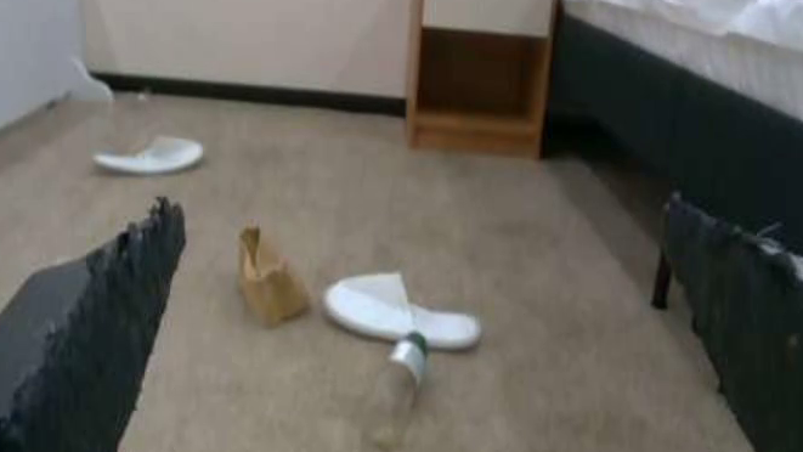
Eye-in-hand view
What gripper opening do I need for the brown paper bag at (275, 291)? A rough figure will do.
8 cm.
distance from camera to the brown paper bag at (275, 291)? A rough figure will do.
95 cm.
